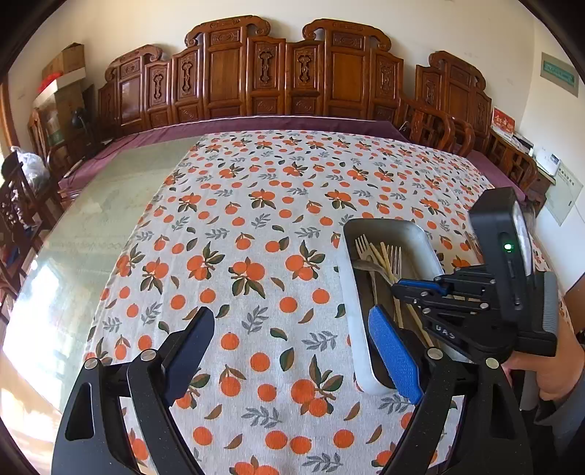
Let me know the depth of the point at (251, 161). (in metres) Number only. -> 0.487
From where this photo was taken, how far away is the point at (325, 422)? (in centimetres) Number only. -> 17.0
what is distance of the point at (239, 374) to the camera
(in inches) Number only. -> 8.0
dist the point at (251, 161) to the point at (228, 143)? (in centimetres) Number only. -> 15.5
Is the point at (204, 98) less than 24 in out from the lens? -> No
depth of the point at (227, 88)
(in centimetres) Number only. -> 102.9
